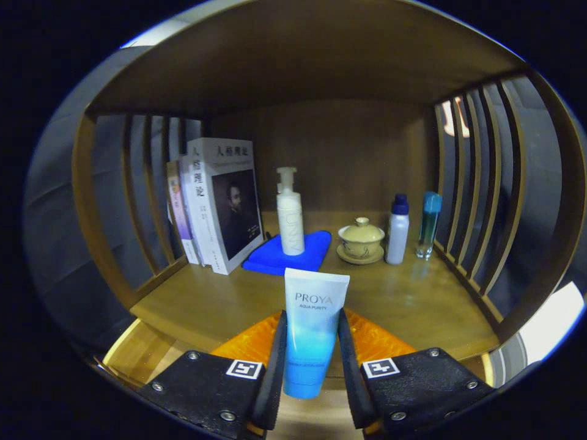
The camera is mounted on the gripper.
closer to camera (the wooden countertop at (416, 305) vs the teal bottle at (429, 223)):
the wooden countertop
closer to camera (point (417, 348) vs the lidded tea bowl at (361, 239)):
point (417, 348)
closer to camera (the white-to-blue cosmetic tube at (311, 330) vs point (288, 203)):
the white-to-blue cosmetic tube at (311, 330)
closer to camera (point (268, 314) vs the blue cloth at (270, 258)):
point (268, 314)
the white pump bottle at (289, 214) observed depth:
35.2cm
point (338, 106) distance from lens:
35.1cm
